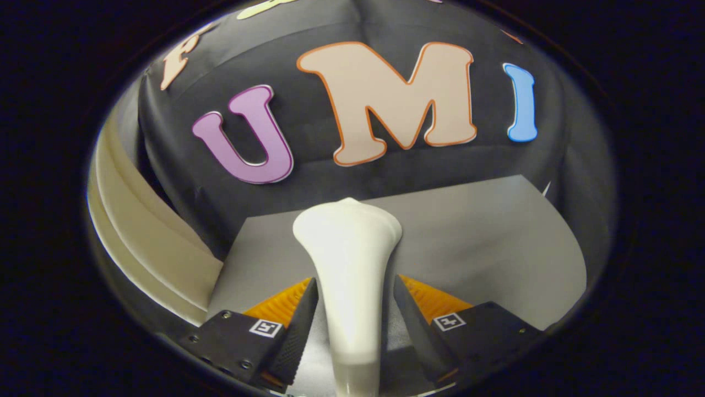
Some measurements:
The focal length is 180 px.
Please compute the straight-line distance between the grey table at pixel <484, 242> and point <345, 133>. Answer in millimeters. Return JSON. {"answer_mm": 323}
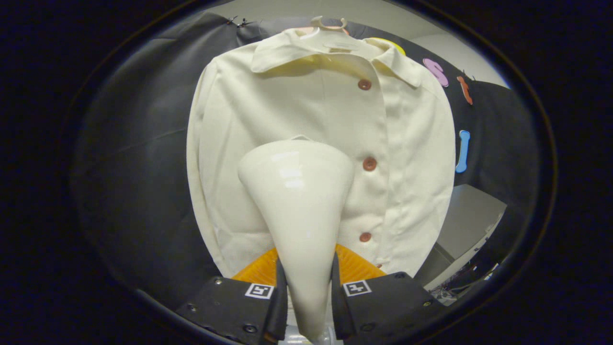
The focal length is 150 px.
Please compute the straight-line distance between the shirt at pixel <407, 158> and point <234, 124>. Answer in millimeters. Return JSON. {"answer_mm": 194}
